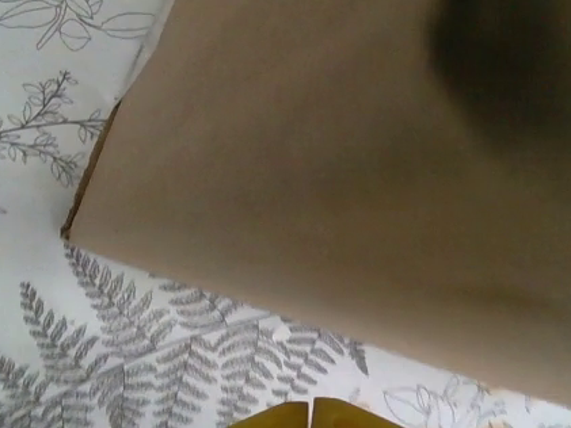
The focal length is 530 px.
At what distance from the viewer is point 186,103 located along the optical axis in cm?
17.5

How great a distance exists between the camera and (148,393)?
0.168 meters

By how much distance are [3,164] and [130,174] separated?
0.118 ft

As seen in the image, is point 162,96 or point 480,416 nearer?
point 162,96

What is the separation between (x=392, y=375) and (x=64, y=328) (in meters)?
0.125

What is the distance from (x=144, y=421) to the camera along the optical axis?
0.167 meters

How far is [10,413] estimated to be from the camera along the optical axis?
0.151 meters

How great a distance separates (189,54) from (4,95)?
0.058m

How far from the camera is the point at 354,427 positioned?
78mm

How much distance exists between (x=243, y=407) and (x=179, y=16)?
0.136 m

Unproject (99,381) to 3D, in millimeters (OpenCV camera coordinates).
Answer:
(-57, 52, 162)

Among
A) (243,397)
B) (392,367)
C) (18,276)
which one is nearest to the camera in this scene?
(18,276)

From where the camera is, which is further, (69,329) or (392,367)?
(392,367)

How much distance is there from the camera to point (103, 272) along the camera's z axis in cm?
16.5

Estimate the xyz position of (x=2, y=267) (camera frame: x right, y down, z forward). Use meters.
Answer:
(-0.082, 0.016, 0.153)

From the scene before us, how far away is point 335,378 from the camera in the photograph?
19.8 cm

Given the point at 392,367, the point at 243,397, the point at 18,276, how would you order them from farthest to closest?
the point at 392,367 > the point at 243,397 > the point at 18,276

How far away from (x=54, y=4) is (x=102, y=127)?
0.131 feet

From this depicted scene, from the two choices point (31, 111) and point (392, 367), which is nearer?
point (31, 111)

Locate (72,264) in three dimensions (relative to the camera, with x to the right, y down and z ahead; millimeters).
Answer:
(-65, 16, 162)

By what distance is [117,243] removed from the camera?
166 millimetres

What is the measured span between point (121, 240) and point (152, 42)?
0.067 m

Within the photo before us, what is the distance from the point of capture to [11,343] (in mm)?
152
